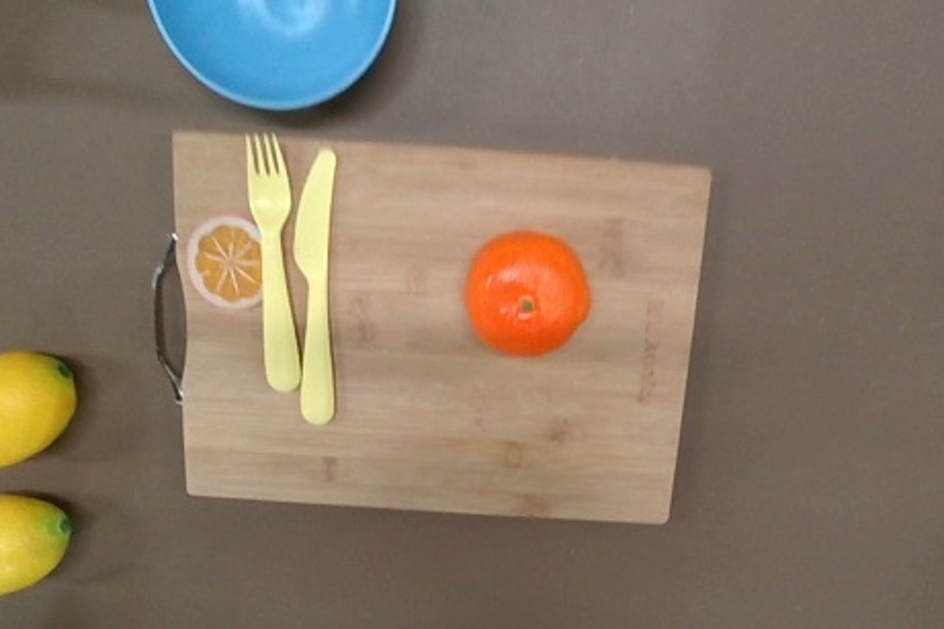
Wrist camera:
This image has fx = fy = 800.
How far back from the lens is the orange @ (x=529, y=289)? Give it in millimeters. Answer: approx. 447 millimeters
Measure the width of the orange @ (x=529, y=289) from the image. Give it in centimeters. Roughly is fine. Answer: approx. 7 centimeters
